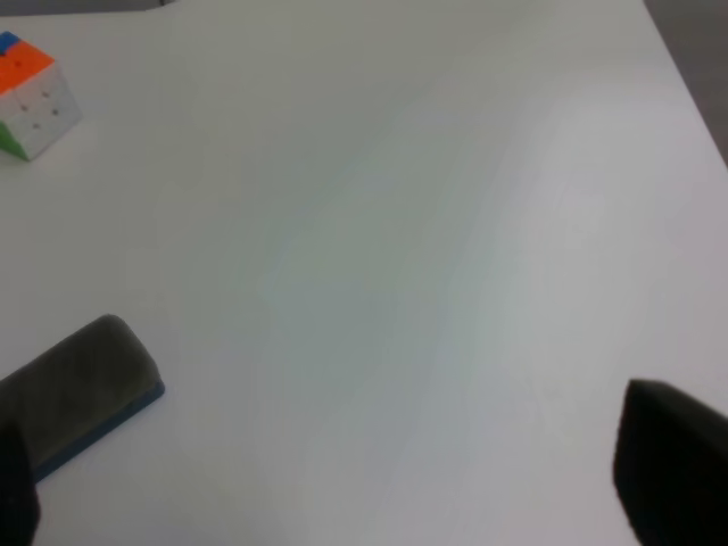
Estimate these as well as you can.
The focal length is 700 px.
(1) camera to pixel (443, 248) distance pls
Solution: approx. 18.0 inches
(2) farther from camera: pixel (96, 355) or pixel (584, 74)?
Solution: pixel (584, 74)
(3) which is deeper pixel (437, 308) or pixel (394, 65)
Solution: pixel (394, 65)
(4) What is the depth value of pixel (524, 453)?
Solution: approx. 15.0 inches
(5) Tell me the distance from the viewpoint to pixel (43, 42).
Solution: approx. 22.4 inches
(6) Between pixel (43, 42) and pixel (394, 65), how far is it?
Solution: approx. 11.2 inches
